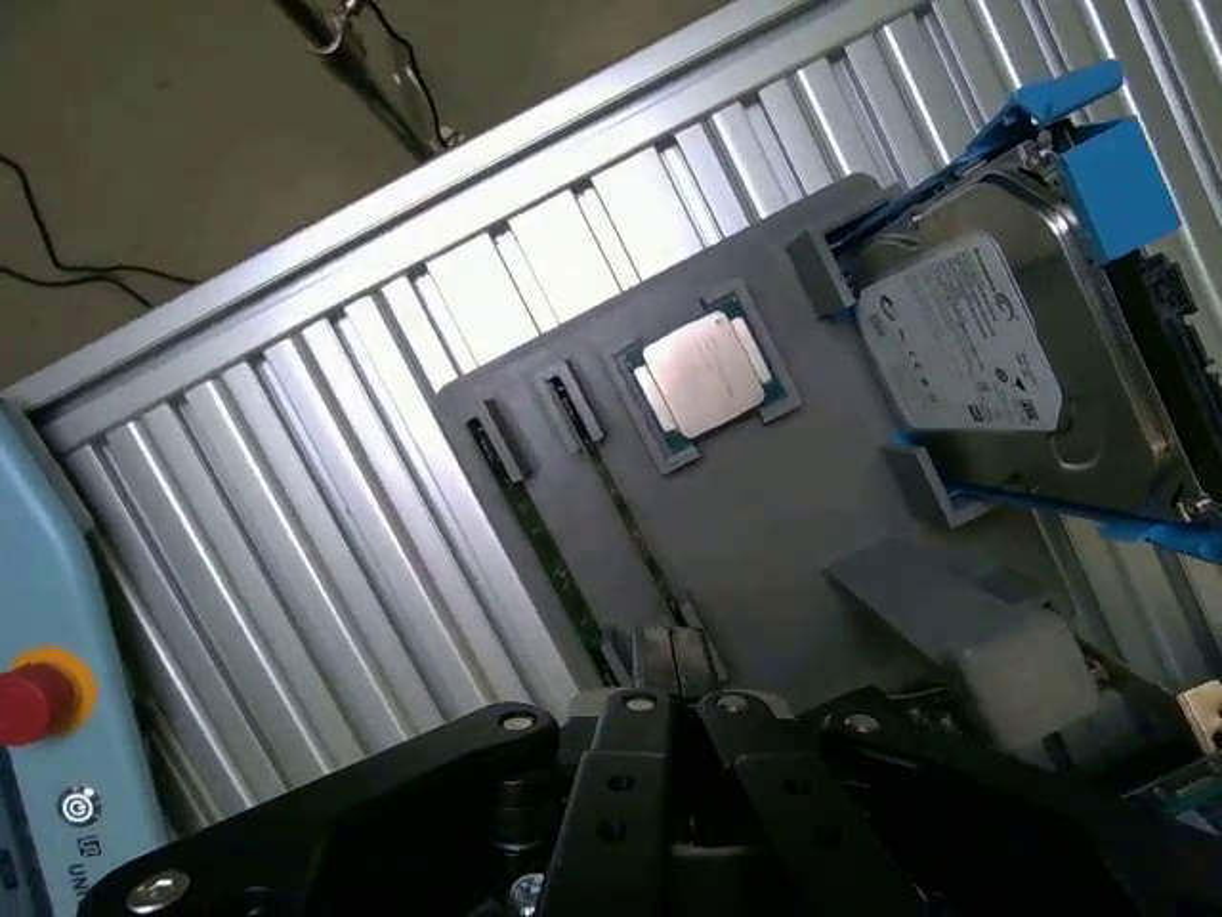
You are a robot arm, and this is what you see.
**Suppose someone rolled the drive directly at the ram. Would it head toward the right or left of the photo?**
left

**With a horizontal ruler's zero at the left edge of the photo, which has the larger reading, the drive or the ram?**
the drive

